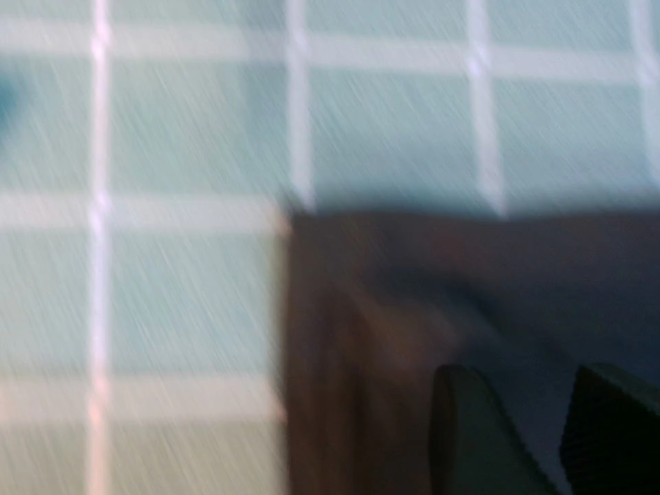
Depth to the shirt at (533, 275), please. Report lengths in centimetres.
approximately 15.5 cm
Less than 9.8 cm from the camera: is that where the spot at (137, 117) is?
no
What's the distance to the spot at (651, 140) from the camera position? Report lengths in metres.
approximately 0.174 m
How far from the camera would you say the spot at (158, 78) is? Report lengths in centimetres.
approximately 15.3 cm
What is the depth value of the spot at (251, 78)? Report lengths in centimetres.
approximately 15.8 cm
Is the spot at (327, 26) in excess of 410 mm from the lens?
no
